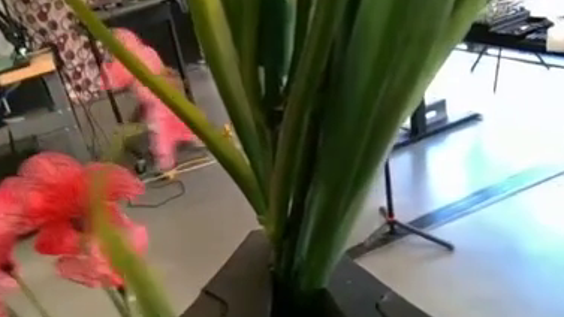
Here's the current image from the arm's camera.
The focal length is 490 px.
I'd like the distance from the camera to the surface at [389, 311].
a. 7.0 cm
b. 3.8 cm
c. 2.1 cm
a. 7.0 cm
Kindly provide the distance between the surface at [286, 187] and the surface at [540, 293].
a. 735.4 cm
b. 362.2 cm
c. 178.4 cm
c. 178.4 cm
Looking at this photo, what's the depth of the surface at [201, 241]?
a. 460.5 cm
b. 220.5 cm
b. 220.5 cm
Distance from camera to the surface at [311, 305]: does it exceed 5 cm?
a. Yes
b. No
a. Yes
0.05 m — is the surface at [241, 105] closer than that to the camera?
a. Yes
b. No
b. No
